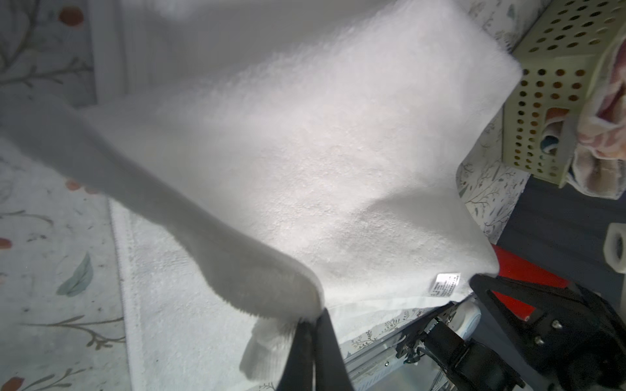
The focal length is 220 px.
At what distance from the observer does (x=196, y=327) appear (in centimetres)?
17.0

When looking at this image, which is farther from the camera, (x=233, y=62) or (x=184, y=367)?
(x=184, y=367)

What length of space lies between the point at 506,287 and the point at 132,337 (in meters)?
0.313

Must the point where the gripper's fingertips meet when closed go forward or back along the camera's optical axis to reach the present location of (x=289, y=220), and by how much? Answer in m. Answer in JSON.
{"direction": "forward", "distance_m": 0.066}

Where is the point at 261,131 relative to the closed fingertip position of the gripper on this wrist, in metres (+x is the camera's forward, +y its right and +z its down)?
(0.032, -0.029, -0.085)

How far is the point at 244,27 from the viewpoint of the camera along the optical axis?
11.6 centimetres

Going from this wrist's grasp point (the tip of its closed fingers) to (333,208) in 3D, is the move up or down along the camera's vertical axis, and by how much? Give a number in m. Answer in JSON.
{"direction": "up", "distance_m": 0.042}

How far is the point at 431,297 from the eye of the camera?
8.98 inches

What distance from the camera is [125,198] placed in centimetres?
11.2

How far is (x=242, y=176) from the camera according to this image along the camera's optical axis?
137 millimetres

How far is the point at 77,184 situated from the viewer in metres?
0.106

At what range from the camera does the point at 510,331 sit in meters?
0.209

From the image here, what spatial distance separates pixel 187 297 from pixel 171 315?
0.016 meters

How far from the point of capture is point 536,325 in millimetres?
203

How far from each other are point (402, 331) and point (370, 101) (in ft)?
1.422

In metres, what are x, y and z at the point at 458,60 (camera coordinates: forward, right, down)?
(0.181, 0.120, -0.104)

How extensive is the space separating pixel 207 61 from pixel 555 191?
2.541 ft

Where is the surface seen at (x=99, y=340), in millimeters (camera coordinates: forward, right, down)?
(136, -133, 84)

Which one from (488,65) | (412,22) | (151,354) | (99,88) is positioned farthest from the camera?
(488,65)

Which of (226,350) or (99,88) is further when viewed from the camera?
(226,350)

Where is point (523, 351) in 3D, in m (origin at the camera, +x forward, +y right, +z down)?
(0.202, 0.194, 0.134)

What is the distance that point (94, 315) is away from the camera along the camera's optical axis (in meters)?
0.130

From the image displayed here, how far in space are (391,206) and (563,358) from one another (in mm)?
183

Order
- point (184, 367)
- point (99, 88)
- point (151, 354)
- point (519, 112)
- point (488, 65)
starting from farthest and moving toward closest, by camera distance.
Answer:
point (519, 112), point (488, 65), point (184, 367), point (151, 354), point (99, 88)

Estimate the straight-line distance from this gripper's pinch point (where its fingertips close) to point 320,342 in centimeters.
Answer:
2.2

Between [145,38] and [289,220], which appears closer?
[145,38]

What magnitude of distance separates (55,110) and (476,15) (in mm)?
319
